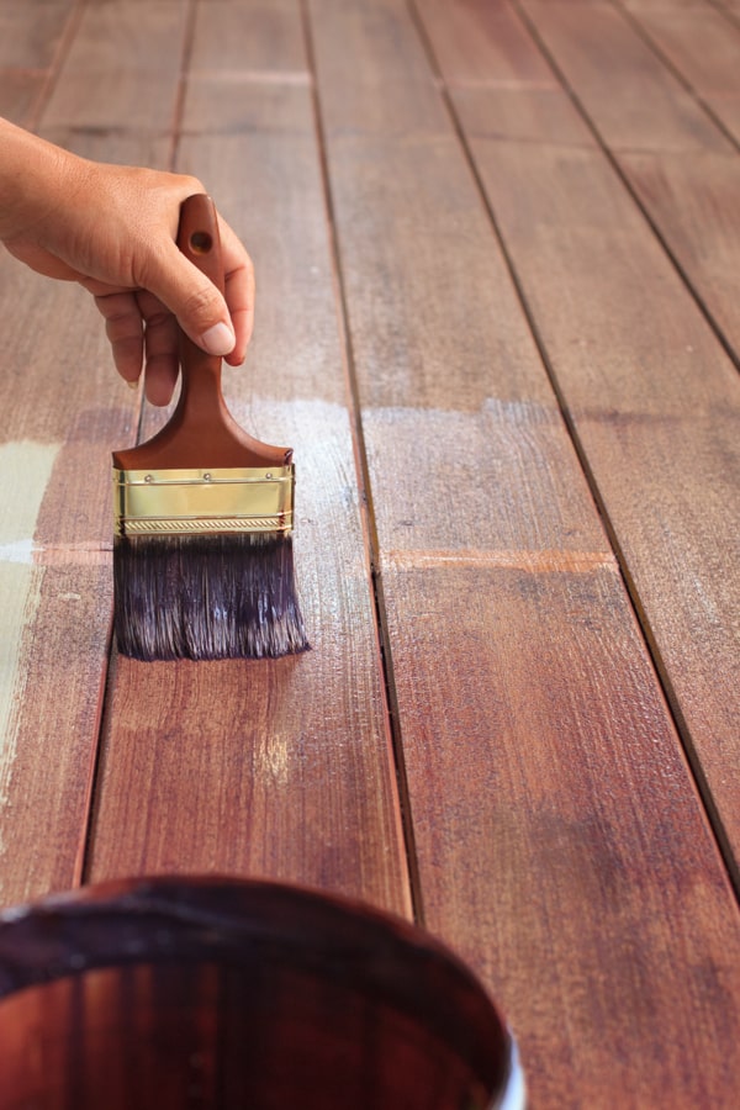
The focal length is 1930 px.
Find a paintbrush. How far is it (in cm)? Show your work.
Location: (202, 517)
Opposite edges: (199, 195), (206, 657)
Span in pixels = √((206 − 199)² + (657 − 195)²) = 462 px
Physical span ≈ 25.5 cm
Distance = focal length × physical span / span in pixels = 1930 × 25.5 / 462 = 106.5 cm
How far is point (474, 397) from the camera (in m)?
1.359
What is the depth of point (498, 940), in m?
0.927
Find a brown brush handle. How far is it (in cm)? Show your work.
Location: (200, 381)
Opposite edges: (200, 194), (202, 465)
Span in pixels = √((202 − 200)² + (465 − 194)²) = 271 px
Physical span ≈ 14.8 cm
Distance = focal length × physical span / span in pixels = 1930 × 14.8 / 271 = 105.4 cm
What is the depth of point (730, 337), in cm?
147.7
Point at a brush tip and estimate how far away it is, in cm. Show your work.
Location: (207, 597)
Opposite edges: (116, 595), (296, 600)
Span in pixels = √((296 − 116)² + (600 − 595)²) = 180 px
Physical span ≈ 10.0 cm
Distance = focal length × physical span / span in pixels = 1930 × 10.0 / 180 = 107.2 cm
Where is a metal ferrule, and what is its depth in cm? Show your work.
Location: (202, 501)
Opposite edges: (114, 503), (292, 498)
Span in pixels = √((292 − 114)² + (503 − 498)²) = 178 px
Physical span ≈ 9.8 cm
Distance = focal length × physical span / span in pixels = 1930 × 9.8 / 178 = 106.3 cm
